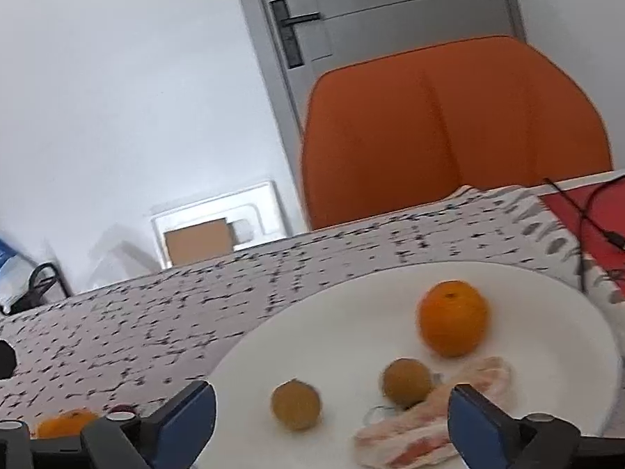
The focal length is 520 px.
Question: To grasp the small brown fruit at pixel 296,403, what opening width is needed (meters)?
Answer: 0.027 m

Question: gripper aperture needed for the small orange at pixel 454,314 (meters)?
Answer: 0.040 m

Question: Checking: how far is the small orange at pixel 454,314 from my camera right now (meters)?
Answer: 0.271 m

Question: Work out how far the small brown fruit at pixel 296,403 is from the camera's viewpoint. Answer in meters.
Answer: 0.258 m

